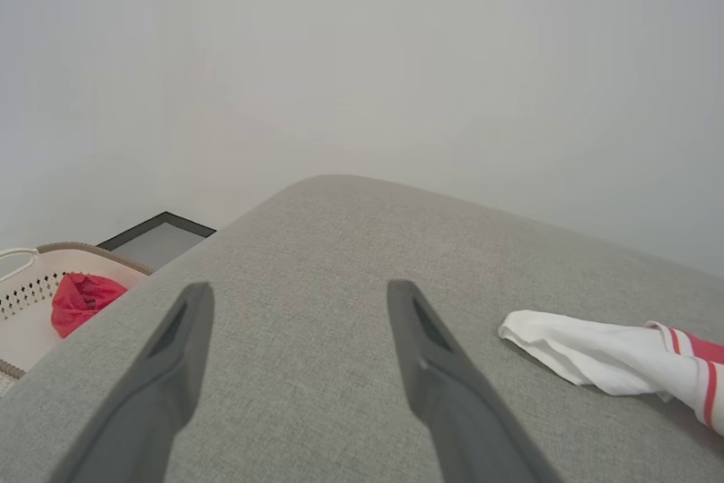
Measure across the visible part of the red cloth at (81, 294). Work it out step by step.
Actual size ~ 8.9 cm
Edge pixels: (51, 317), (103, 278)
Apparent size = sqrt((103 - 51)**2 + (317 - 278)**2) = 65 px
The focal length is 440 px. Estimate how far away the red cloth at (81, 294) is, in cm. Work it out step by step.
Distance from the camera = focal length * actual size / apparent size = 440 * 8.9 / 65 = 60.2 cm
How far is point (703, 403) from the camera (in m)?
0.225
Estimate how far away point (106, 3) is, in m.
0.788
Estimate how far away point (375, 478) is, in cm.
22.2
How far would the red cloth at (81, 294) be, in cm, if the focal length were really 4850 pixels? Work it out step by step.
Distance from the camera = focal length * actual size / apparent size = 4850 * 8.9 / 65 = 664.1 cm
